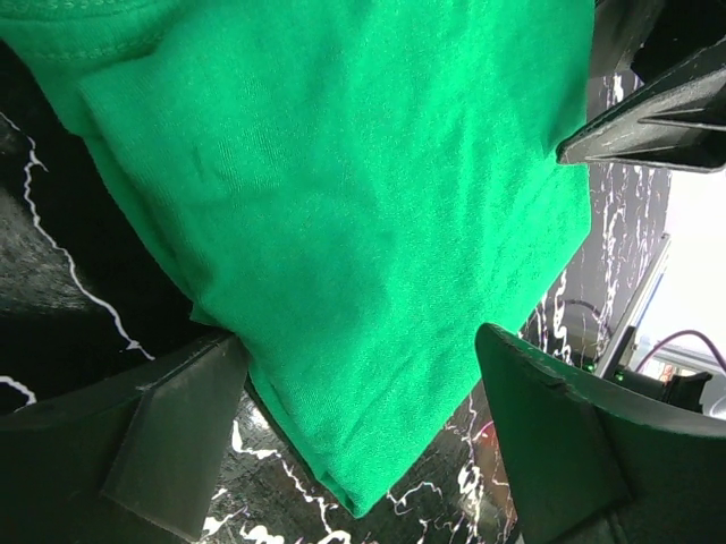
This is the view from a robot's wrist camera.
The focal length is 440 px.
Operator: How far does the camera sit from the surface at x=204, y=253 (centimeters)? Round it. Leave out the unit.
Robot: 12
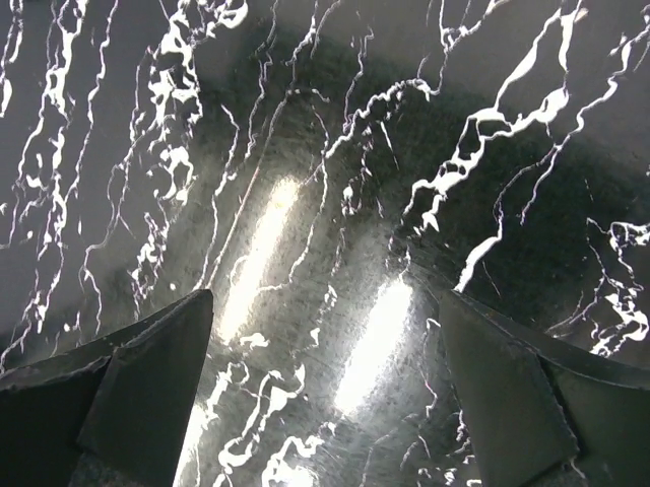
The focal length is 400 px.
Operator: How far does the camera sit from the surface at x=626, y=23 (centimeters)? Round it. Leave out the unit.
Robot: 21
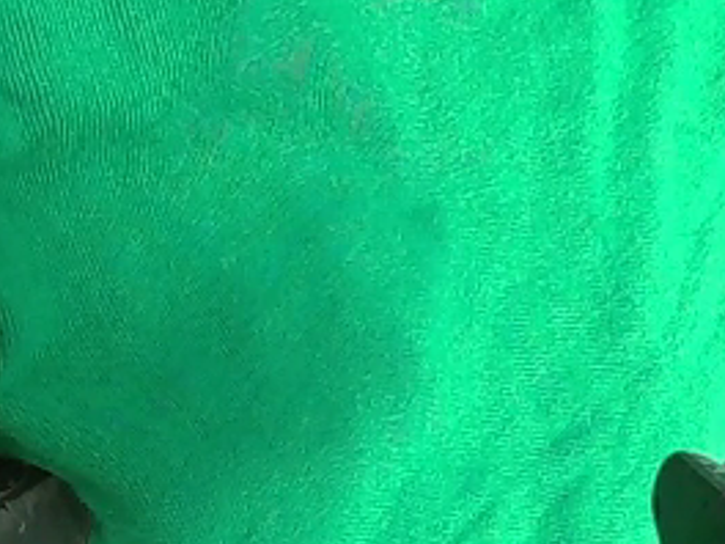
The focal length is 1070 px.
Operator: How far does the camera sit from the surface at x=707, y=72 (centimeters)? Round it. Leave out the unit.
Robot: 20
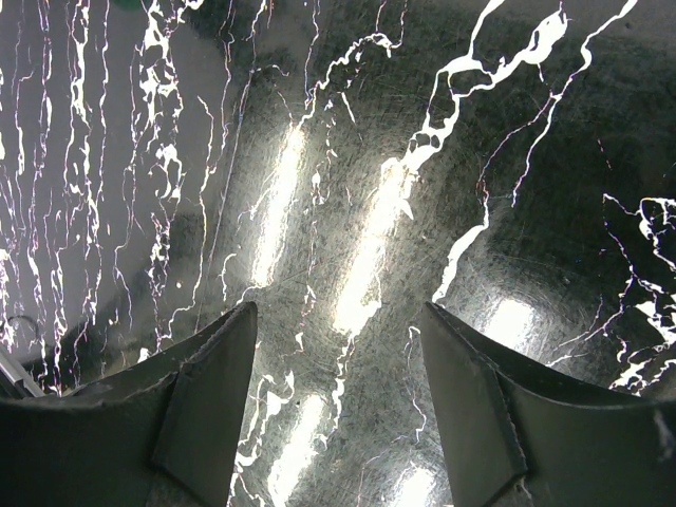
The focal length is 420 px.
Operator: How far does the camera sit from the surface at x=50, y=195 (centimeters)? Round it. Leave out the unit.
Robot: 42
